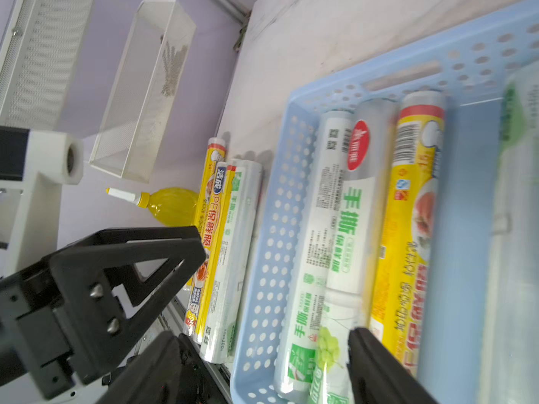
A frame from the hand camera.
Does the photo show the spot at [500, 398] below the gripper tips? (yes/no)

yes

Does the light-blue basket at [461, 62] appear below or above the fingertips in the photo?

above

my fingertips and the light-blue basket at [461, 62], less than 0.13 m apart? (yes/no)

no

